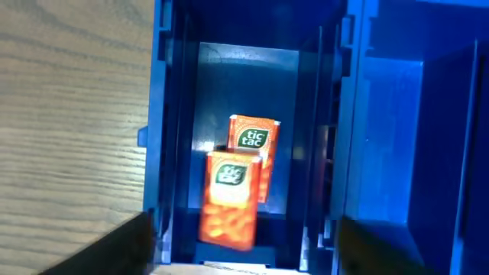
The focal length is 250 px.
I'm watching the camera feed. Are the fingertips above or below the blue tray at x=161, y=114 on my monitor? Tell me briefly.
In the photo, the fingertips are below the blue tray at x=161, y=114.
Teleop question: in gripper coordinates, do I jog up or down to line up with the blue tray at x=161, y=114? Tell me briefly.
Go up.
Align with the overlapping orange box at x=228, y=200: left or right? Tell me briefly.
The overlapping orange box at x=228, y=200? left.
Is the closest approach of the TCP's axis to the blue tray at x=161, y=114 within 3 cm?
No
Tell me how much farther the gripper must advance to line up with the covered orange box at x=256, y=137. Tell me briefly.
About 8.2 cm along the axis.
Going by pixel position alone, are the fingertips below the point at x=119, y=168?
Yes.
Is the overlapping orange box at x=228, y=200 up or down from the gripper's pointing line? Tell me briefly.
Go down.
